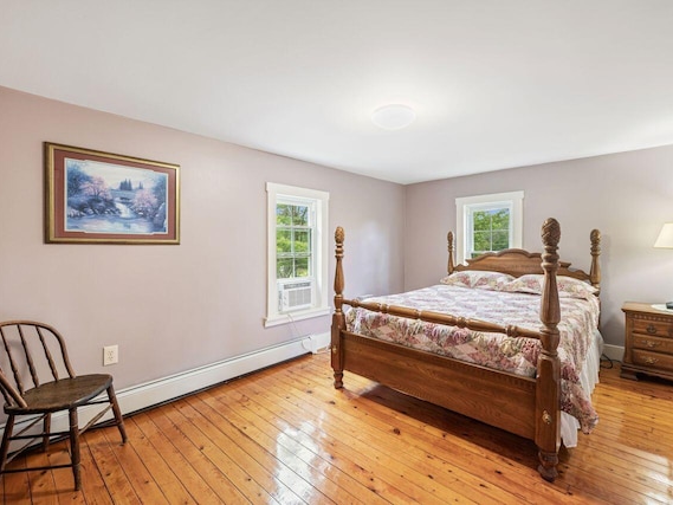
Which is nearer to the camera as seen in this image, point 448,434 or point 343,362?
point 448,434

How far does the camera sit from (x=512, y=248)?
3834 mm

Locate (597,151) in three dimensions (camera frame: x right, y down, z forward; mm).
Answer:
(2695, -1036, 3175)

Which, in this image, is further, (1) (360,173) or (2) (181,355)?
(1) (360,173)

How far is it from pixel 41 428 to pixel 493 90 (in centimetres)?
357

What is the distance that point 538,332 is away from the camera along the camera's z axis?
67.7 inches

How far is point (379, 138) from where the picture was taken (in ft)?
9.55

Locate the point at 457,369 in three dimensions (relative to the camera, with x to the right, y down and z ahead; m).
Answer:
(0.78, 0.76, 2.04)

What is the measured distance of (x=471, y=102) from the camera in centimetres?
212

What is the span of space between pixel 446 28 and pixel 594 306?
2844 millimetres

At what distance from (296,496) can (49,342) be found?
1.87 meters

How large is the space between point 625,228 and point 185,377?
445 cm

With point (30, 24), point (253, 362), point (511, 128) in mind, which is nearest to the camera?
point (30, 24)

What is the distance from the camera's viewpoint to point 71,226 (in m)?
2.26

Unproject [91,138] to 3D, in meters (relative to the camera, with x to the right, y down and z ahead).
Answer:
(-1.69, -0.79, 2.33)

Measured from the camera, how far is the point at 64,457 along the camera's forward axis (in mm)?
2018

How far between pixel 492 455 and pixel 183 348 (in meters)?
2.43

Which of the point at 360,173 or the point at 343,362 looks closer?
the point at 343,362

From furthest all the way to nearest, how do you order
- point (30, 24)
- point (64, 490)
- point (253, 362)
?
point (253, 362)
point (64, 490)
point (30, 24)

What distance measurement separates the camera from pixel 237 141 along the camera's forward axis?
301cm

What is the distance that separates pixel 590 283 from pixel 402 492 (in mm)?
3007

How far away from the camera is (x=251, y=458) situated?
76.3 inches

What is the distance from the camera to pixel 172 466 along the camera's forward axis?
1.90 metres
